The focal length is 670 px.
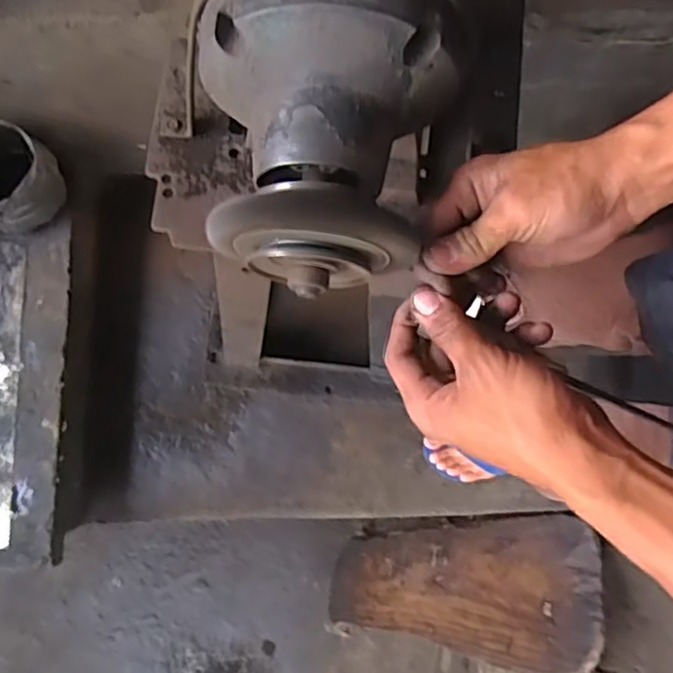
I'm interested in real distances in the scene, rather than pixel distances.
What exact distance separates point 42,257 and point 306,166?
0.977 metres

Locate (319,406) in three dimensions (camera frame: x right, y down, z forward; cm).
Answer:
(-3.4, 13.4, 130.4)

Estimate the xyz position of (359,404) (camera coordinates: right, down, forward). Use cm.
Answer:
(4.3, 13.0, 130.5)

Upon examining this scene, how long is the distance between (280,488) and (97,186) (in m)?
0.694

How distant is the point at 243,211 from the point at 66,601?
2065 mm

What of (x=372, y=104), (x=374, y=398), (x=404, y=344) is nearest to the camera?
(x=372, y=104)

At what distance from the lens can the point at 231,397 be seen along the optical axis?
1.296 metres

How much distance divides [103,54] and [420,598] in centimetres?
134.9

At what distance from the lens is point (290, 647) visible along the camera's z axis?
2031 millimetres

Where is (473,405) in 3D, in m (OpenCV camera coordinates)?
(0.072, 0.036, 0.366)

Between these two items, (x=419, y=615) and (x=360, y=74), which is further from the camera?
(x=419, y=615)

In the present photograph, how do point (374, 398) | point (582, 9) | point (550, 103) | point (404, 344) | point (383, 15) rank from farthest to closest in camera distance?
point (374, 398) > point (550, 103) > point (582, 9) > point (404, 344) > point (383, 15)

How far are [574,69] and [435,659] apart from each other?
1.678 meters

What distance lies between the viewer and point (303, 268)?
374 millimetres

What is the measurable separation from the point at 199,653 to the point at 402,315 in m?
1.898

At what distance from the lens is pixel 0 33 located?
0.873 metres

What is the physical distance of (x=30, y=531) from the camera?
1.114 meters

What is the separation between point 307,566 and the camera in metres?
2.082

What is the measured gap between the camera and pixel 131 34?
2.903 ft

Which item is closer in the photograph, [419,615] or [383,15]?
[383,15]

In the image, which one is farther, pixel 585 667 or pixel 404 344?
pixel 585 667

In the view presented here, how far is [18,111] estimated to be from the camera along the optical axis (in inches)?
43.35

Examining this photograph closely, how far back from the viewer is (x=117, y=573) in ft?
6.662
